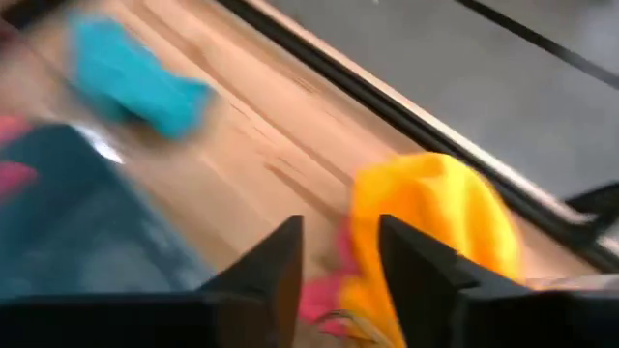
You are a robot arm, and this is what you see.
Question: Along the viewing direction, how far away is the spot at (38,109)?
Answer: About 407 millimeters.

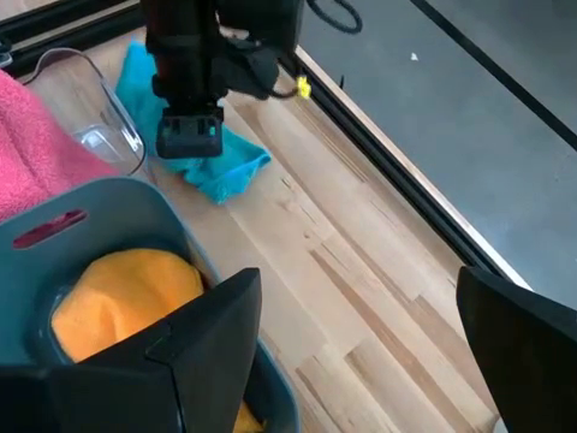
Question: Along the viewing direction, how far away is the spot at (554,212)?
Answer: About 1465 millimeters.

